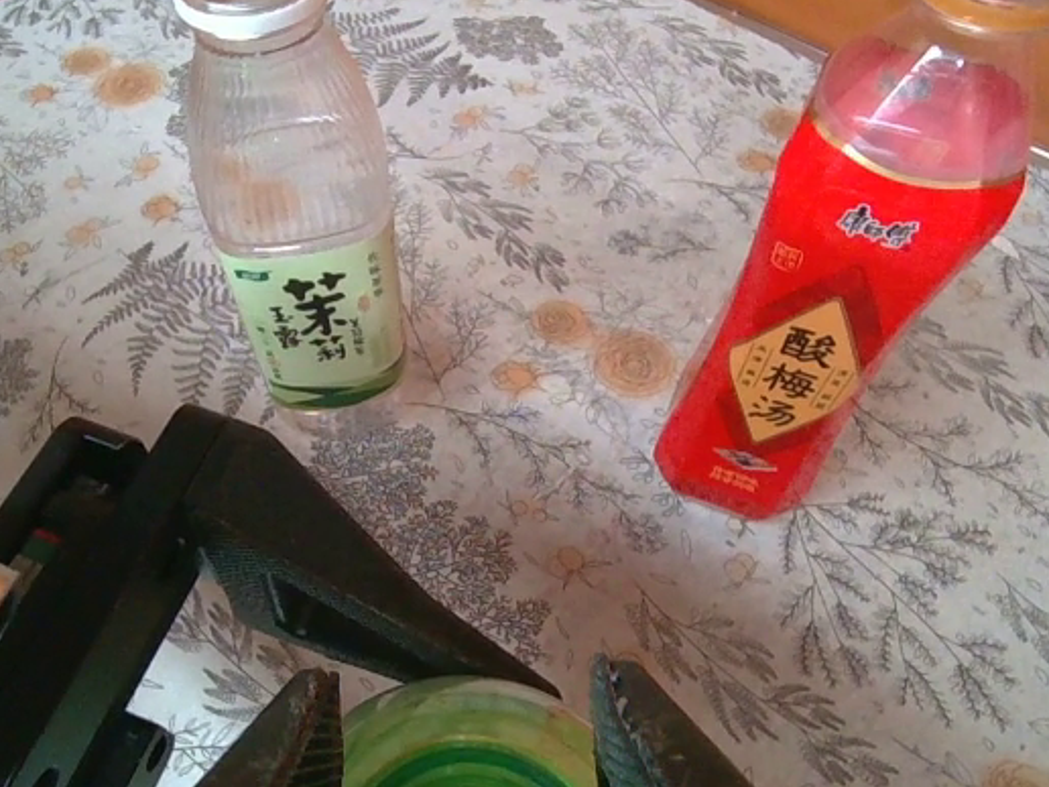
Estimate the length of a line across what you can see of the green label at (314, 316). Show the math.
Actual size ≈ 5.4 cm
Edges: (248, 329), (398, 300)
Apparent size = √((398 − 248)² + (329 − 300)²) = 153 px
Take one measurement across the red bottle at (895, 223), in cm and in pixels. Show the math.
Actual size ≈ 5.1 cm
Edges: (777, 165), (966, 259)
Apparent size = √((966 − 777)² + (259 − 165)²) = 211 px
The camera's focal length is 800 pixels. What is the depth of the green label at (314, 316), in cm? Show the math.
Distance from the camera = focal length × actual size ÷ apparent size = 800 × 5.4 ÷ 153 = 28.2 cm
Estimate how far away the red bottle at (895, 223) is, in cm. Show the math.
Distance from the camera = focal length × actual size ÷ apparent size = 800 × 5.1 ÷ 211 = 19.3 cm
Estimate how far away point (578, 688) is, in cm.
29.3
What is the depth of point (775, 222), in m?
0.209
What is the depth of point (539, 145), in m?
0.451
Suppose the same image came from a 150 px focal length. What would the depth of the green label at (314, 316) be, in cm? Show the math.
Distance from the camera = focal length × actual size ÷ apparent size = 150 × 5.4 ÷ 153 = 5.3 cm
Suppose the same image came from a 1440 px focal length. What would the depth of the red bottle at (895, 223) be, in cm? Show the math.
Distance from the camera = focal length × actual size ÷ apparent size = 1440 × 5.1 ÷ 211 = 34.8 cm
